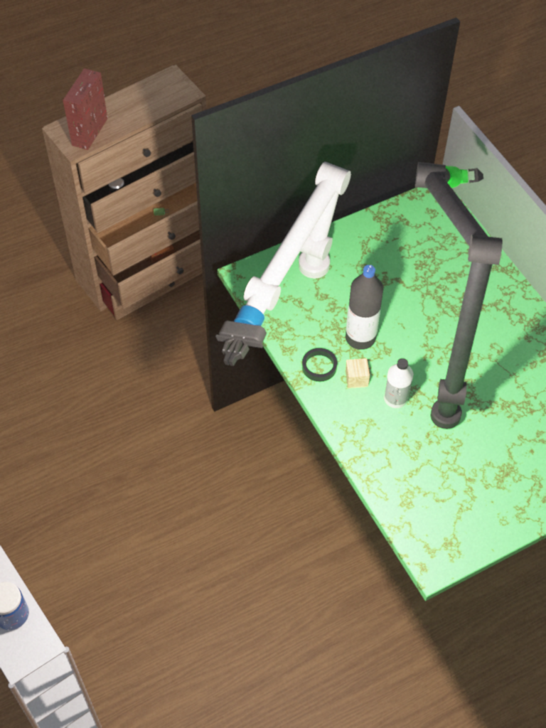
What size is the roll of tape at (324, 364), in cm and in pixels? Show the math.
Physical size ≈ 9.6 cm
Edge pixels: (302, 364), (337, 364)
Size in the image = 337 - 302 = 35 px
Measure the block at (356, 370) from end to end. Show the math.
Physical size ≈ 7.4 cm
Edge pixels: (356, 360), (358, 387)
Size in the image = √((358 - 356)² + (387 - 360)²) = 27 px
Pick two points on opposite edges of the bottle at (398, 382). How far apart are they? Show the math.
Physical size ≈ 6.2 cm
Edge pixels: (387, 380), (410, 385)
Size in the image = √((410 - 387)² + (385 - 380)²) = 24 px
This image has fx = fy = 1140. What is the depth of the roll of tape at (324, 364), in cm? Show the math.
Depth = focal length × physical size / size in the image = 1140 × 9.6 / 35 = 312.7 cm
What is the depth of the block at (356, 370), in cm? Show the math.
Depth = focal length × physical size / size in the image = 1140 × 7.4 / 27 = 312.4 cm
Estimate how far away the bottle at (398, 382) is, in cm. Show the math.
Depth = focal length × physical size / size in the image = 1140 × 6.2 / 24 = 294.5 cm
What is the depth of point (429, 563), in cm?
285.8
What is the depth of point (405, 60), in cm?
316.8
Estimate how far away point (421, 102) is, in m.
3.35
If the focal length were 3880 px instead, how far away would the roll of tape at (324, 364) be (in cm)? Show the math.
Depth = focal length × physical size / size in the image = 3880 × 9.6 / 35 = 1064.2 cm
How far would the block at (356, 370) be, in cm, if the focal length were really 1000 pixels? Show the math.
Depth = focal length × physical size / size in the image = 1000 × 7.4 / 27 = 274.1 cm
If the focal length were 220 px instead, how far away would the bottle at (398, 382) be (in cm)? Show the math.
Depth = focal length × physical size / size in the image = 220 × 6.2 / 24 = 56.8 cm
